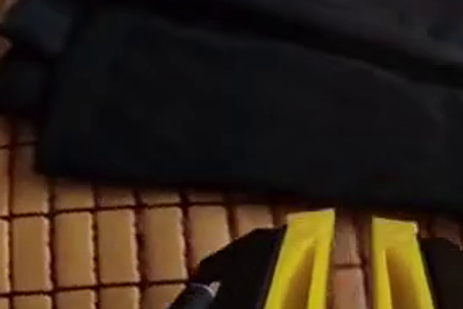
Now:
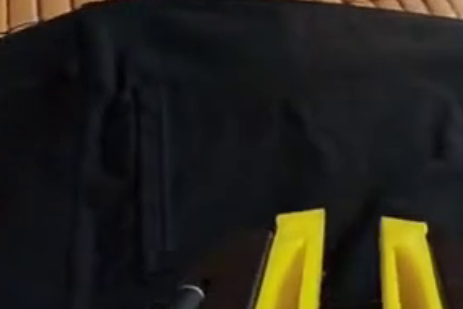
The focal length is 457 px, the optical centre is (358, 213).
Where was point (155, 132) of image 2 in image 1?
[277, 4]
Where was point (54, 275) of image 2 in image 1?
[154, 88]
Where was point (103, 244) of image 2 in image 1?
[207, 76]
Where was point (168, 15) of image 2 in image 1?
out of view
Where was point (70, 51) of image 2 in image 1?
out of view
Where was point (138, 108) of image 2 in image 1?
out of view
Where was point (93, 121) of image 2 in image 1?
out of view
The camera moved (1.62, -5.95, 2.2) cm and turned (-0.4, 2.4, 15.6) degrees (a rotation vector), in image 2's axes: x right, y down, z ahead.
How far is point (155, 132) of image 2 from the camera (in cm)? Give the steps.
Match in image 1: (277, 4)
Lens distortion: too large to triangulate
Estimated depth ≈ 21.1 cm
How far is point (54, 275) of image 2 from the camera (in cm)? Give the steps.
Match in image 1: (154, 88)
Lens distortion: too large to triangulate
Estimated depth ≈ 17.8 cm
